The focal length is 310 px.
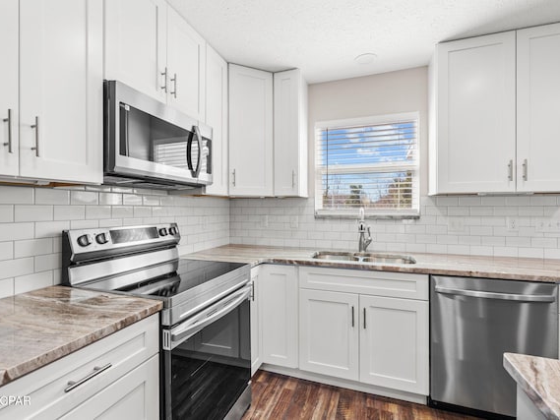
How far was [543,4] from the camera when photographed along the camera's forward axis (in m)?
1.82

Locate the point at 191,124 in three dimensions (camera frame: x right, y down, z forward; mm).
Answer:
(-529, -510, 1847)

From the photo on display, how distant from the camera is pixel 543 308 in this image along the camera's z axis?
1715 mm

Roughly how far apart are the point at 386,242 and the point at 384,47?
151cm

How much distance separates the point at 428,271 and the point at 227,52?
2089mm

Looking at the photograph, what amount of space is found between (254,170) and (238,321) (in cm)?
125

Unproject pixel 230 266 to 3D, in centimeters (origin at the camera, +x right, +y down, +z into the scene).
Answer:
(-30, 35, 191)

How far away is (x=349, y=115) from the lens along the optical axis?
9.20 ft

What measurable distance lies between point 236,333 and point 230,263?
44 centimetres

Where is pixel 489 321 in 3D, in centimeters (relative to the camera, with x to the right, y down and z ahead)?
(120, 64, 180)

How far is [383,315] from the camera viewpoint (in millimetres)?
2032

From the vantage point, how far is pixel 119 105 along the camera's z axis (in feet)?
4.45

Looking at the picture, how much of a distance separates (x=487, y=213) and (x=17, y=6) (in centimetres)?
289

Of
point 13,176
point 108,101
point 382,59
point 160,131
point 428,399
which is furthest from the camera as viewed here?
point 382,59

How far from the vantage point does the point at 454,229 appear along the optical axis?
2.49 metres

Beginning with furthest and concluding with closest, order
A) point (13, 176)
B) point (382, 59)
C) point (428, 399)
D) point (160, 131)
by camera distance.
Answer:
point (382, 59)
point (428, 399)
point (160, 131)
point (13, 176)

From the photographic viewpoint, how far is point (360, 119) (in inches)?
109

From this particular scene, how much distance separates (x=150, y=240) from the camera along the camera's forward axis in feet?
6.28

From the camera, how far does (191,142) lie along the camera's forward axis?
1.83 meters

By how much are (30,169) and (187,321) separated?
811 millimetres

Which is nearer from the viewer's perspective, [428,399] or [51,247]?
[51,247]

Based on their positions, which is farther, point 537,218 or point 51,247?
point 537,218

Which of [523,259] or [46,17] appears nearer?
[46,17]
